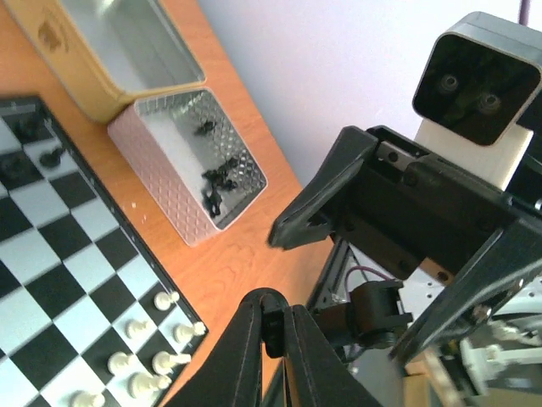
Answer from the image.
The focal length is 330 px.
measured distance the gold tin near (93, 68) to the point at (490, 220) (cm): 35.0
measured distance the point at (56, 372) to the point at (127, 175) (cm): 20.2
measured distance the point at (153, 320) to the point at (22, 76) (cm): 26.1
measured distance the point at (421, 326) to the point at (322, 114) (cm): 67.5
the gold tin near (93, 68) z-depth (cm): 31.9
